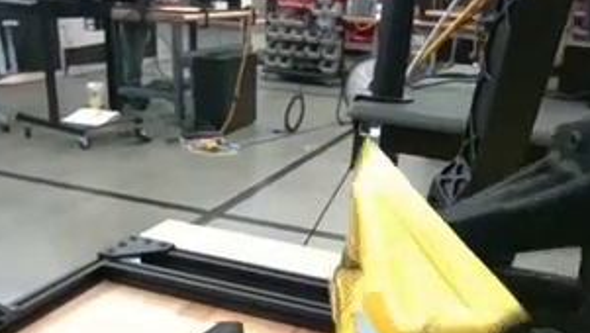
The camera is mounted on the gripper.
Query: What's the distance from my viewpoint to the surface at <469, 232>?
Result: Depth: 0.14 metres.
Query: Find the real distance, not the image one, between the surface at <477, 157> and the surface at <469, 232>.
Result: My estimate is 0.36 metres.
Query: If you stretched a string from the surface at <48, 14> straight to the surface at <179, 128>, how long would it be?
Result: Roughly 1.15 metres in a straight line.
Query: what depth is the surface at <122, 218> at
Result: Somewhere near 3.24 metres.
